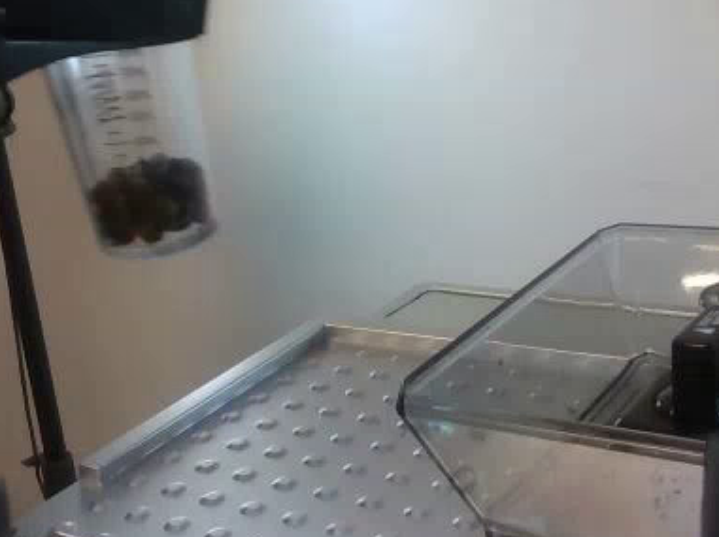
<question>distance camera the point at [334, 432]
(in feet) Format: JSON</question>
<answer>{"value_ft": 1.4}</answer>
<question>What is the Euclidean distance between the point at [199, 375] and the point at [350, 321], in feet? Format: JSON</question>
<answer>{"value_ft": 3.6}</answer>
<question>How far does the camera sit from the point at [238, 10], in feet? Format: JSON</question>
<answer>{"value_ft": 4.5}</answer>
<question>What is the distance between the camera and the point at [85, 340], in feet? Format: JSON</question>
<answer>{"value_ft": 5.5}</answer>
